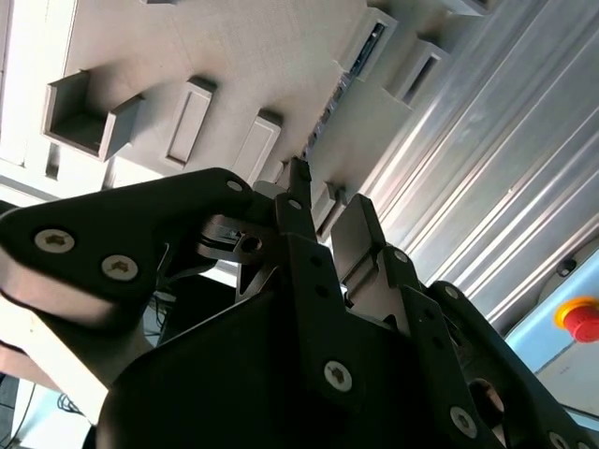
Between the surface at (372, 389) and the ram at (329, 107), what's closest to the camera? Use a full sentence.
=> Comparing the surface at (372, 389) and the ram at (329, 107), the smaller distance from the camera belongs to the surface at (372, 389).
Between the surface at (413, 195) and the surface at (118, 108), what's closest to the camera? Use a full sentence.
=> Comparing the surface at (413, 195) and the surface at (118, 108), the smaller distance from the camera belongs to the surface at (118, 108).
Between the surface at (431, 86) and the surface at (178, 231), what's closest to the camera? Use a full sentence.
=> Comparing the surface at (431, 86) and the surface at (178, 231), the smaller distance from the camera belongs to the surface at (178, 231).
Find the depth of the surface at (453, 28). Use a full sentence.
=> Measured from the camera, the surface at (453, 28) is 22.2 centimeters away.
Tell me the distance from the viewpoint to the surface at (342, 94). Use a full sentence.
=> The distance between the lens and the surface at (342, 94) is 23.5 centimeters.
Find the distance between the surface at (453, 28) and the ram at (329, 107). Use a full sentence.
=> The actual distance between the surface at (453, 28) and the ram at (329, 107) is close to 8.7 centimeters.
